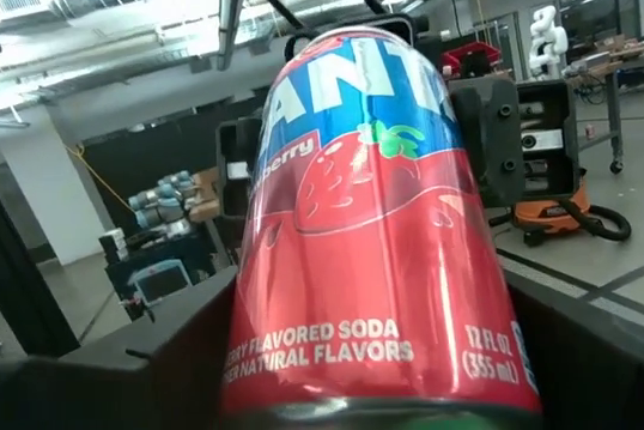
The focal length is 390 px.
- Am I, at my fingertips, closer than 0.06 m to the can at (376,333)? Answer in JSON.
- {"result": true}
